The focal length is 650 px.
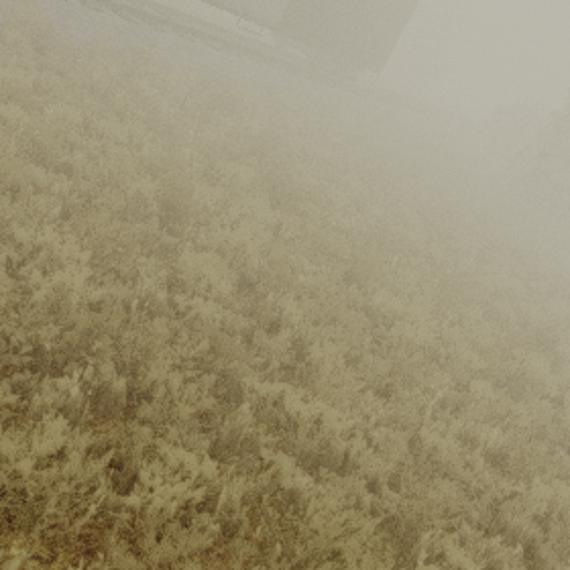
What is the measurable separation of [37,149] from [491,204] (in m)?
15.8

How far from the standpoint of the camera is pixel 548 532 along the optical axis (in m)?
5.78

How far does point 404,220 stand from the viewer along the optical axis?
14.0 metres

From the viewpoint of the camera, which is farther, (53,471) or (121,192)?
(121,192)

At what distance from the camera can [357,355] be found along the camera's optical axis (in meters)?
7.59

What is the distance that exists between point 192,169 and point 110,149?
148cm

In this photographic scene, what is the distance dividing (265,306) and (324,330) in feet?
2.50

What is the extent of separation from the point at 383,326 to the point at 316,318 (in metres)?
1.37

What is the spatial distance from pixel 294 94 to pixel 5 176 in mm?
12950

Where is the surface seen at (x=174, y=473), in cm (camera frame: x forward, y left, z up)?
(487, 74, -135)

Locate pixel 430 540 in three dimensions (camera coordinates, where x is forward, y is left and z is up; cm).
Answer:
(501, -117, -204)

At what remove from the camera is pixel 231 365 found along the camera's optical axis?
20.5 ft

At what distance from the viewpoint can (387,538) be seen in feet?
17.8

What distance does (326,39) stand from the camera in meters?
21.4

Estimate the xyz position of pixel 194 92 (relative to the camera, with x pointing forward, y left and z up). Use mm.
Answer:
(14968, 1787, 4139)

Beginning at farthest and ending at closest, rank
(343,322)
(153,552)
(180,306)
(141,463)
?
1. (343,322)
2. (180,306)
3. (141,463)
4. (153,552)

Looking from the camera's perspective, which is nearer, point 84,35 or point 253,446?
point 253,446

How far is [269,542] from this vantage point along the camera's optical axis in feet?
16.0

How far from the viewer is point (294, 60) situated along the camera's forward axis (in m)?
25.3

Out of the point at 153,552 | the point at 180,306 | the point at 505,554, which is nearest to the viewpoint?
the point at 153,552

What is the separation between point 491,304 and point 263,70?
11821 mm

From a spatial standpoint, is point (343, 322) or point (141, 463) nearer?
point (141, 463)

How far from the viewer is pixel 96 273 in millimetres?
6399
